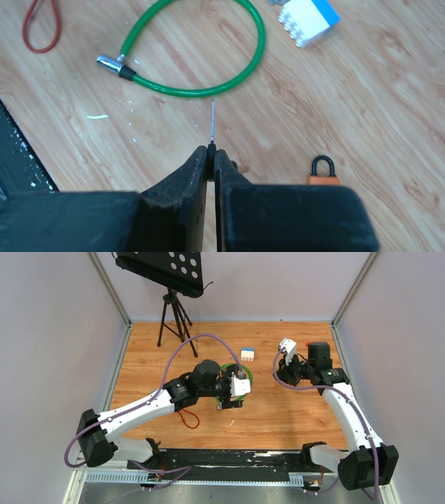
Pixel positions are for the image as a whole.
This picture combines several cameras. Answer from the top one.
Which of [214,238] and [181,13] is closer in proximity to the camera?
[214,238]

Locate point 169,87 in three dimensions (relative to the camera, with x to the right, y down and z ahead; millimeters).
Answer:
(-80, -59, 355)

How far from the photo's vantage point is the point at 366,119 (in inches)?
13.39

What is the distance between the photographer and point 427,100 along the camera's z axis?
13.38 inches

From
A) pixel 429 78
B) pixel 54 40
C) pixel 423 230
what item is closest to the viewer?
pixel 423 230

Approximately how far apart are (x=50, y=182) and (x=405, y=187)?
0.536 meters

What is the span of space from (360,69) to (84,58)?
1.453 feet

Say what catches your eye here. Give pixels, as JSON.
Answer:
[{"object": "key", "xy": [212, 121]}]

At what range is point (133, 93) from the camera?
1.167 ft

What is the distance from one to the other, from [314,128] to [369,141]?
0.279 ft

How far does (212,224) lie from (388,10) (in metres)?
0.435

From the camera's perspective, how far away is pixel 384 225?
322 mm

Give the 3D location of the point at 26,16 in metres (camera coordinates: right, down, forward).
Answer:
(-0.322, -0.180, 0.372)

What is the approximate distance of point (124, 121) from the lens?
351 millimetres

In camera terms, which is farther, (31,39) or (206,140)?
(31,39)

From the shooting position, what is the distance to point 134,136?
0.348 m

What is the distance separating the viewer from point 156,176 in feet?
1.116

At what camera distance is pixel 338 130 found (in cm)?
33.9
